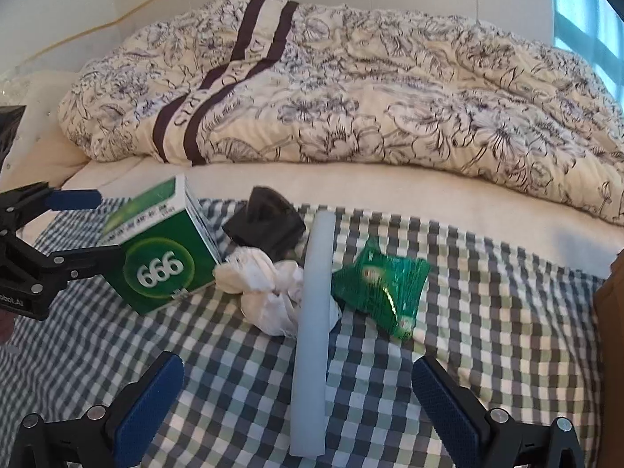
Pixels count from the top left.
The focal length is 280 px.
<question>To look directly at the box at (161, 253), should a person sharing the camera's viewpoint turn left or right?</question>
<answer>left</answer>
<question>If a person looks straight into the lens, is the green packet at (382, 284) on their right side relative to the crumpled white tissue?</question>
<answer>no</answer>
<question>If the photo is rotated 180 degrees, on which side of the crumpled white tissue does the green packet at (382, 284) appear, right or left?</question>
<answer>left</answer>
